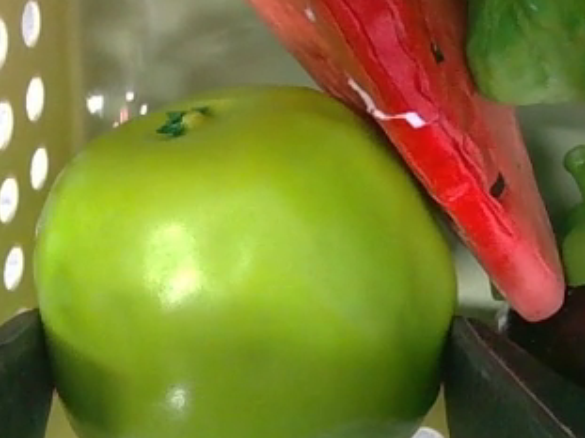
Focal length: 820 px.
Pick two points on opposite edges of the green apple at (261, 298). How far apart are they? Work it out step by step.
Real span ≈ 6.7 cm
Edges: (54, 364), (445, 241)
Span in pixels = √((445 - 54)² + (364 - 241)²) = 410 px
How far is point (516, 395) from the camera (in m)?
0.10
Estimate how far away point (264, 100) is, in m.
0.13
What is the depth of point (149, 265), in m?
0.12
